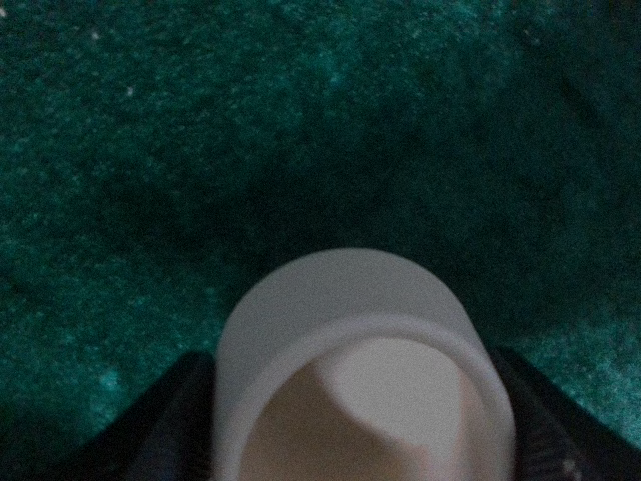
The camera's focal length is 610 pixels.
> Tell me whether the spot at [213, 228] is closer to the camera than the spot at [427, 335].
nope
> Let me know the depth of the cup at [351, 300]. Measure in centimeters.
9.4 centimetres
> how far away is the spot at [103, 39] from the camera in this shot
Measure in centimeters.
10.8 centimetres
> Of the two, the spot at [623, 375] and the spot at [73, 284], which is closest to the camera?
the spot at [73, 284]
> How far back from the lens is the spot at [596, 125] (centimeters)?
12.2 centimetres
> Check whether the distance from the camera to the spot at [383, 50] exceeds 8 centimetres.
yep
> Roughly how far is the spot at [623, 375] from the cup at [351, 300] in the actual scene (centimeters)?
9.3 centimetres
